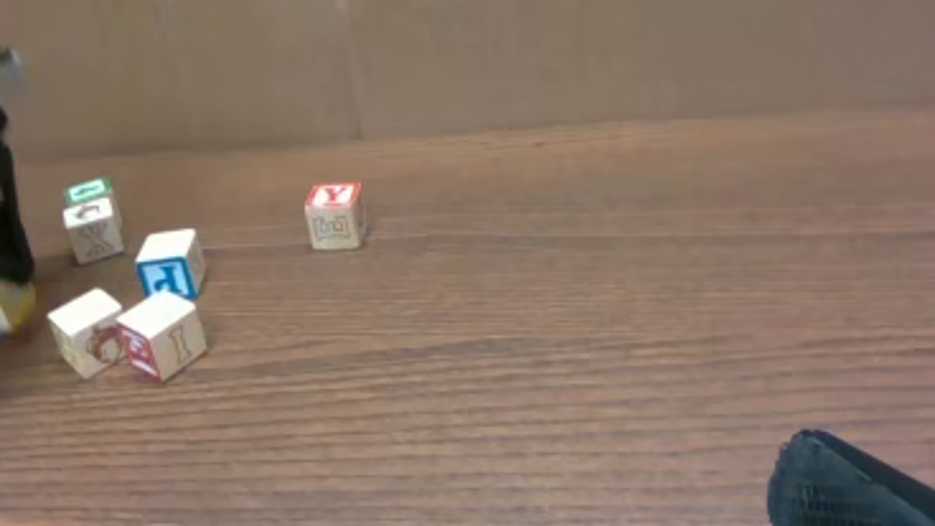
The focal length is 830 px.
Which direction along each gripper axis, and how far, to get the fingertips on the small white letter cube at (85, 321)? Left by 15.4 centimeters / down by 17.8 centimeters / forward by 28.0 centimeters.
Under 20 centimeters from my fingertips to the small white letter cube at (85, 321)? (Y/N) N.
